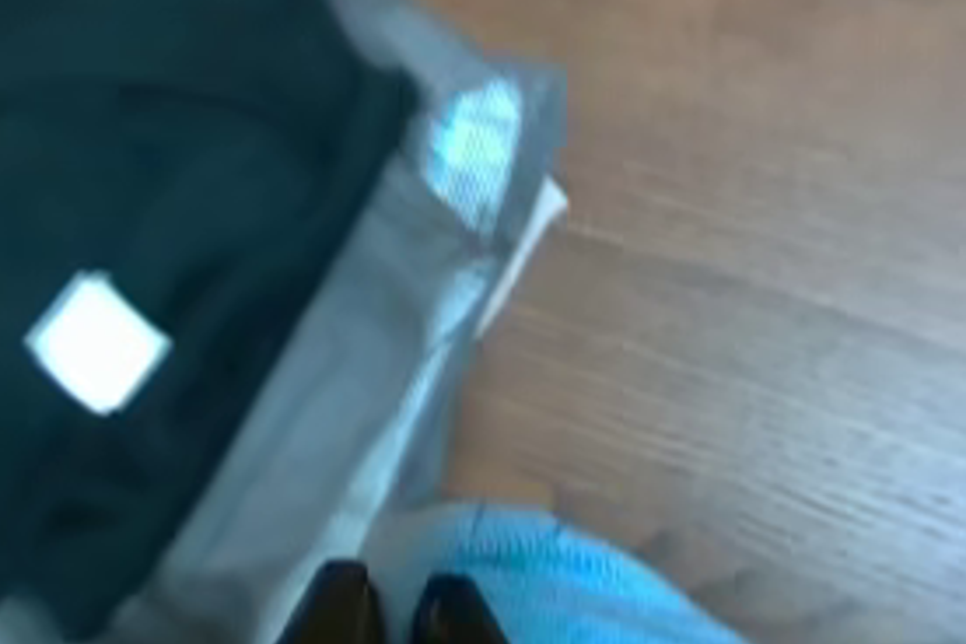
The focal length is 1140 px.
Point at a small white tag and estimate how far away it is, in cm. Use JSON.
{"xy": [99, 344], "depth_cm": 32.6}
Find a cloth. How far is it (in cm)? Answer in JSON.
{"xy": [68, 96], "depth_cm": 30.8}
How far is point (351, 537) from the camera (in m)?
0.335
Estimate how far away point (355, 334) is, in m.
0.334
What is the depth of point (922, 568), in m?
0.362
